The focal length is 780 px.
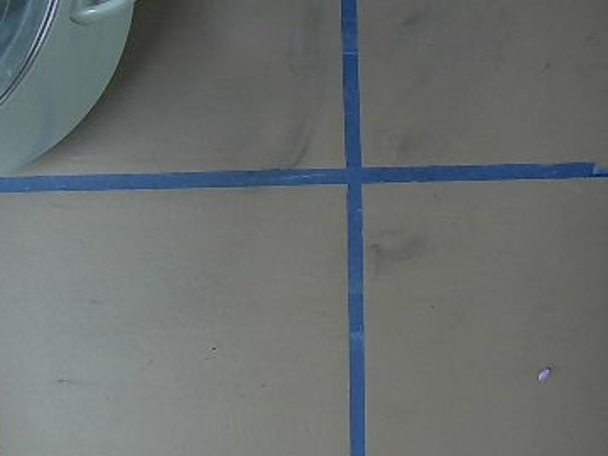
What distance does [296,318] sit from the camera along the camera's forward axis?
0.504 m

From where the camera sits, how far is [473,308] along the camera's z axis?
49.8cm

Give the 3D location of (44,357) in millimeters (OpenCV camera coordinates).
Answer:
(-166, 83, 512)

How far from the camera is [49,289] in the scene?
0.508 meters

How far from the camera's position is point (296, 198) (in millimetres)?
496

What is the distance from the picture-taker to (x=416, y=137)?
490 mm

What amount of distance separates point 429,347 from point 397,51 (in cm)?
19.0

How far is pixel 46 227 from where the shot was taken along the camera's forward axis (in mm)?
504

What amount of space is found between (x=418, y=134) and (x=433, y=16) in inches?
2.90

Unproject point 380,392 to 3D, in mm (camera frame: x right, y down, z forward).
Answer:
(50, 107, 506)

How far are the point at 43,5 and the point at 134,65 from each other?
135mm

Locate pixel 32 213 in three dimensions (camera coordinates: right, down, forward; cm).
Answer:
(-17.1, -0.9, 50.4)

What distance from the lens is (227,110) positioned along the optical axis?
0.493 metres

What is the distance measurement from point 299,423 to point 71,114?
0.782 feet

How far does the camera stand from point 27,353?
513 millimetres

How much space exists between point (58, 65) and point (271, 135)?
147 millimetres

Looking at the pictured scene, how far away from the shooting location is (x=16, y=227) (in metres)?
0.505
